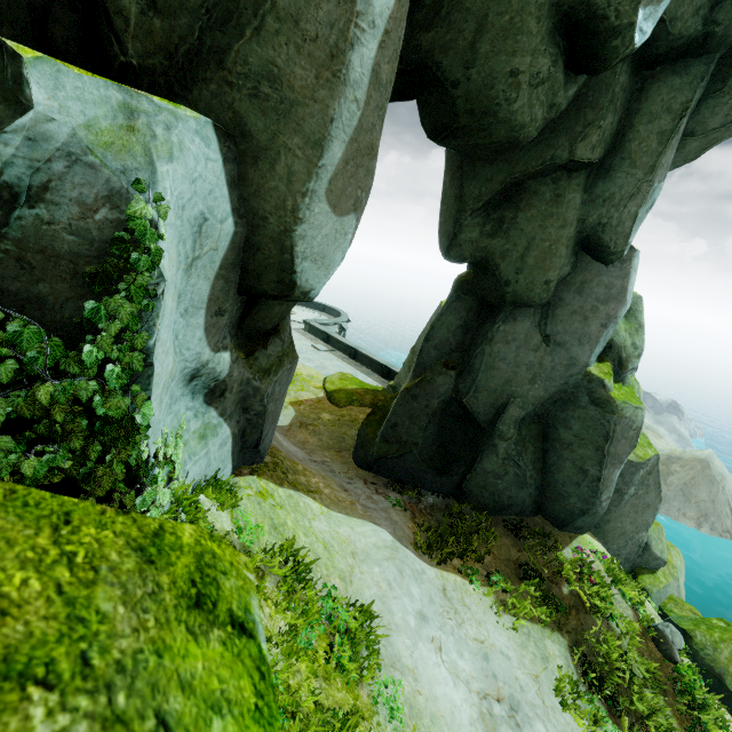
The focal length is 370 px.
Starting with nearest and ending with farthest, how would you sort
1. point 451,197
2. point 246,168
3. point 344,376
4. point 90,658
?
1. point 90,658
2. point 246,168
3. point 451,197
4. point 344,376

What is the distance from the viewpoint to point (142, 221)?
108 inches

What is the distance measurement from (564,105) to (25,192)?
8.01 m

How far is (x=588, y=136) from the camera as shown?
7219 millimetres

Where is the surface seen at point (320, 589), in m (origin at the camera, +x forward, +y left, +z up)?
(5.37, 0.66, -3.28)

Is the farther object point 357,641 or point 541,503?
point 541,503

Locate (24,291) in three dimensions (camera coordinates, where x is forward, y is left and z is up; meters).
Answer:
(2.75, 2.56, 0.56)

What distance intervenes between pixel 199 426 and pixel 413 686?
205 inches

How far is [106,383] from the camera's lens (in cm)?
292

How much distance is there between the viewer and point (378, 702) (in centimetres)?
506

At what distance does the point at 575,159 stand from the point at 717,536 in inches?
1641

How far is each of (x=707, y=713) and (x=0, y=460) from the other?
13.4 meters

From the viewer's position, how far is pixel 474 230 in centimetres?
866

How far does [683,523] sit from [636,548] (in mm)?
29958

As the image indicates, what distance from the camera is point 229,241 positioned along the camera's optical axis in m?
4.04

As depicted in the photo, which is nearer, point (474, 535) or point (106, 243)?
point (106, 243)

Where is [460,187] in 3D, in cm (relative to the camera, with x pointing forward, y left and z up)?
(836, -216, 409)

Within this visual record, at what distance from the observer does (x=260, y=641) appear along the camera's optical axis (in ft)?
2.05

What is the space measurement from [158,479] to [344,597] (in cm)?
376

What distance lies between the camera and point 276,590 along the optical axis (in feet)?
17.3

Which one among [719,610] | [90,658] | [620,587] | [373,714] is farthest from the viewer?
[719,610]

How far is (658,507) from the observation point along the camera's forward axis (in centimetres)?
1209

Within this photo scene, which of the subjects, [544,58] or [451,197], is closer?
[544,58]
